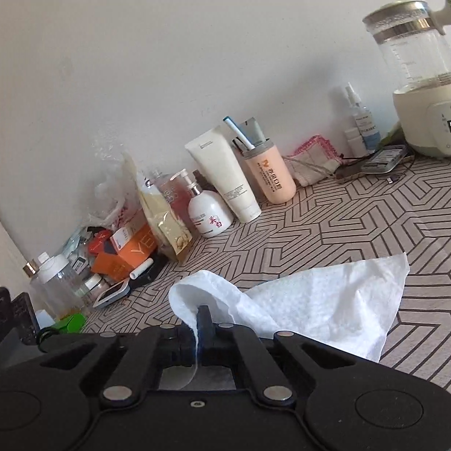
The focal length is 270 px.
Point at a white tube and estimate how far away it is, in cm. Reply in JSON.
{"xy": [212, 152], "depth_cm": 45.8}
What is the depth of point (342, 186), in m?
0.390
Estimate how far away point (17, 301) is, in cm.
46.0
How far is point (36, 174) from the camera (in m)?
0.801
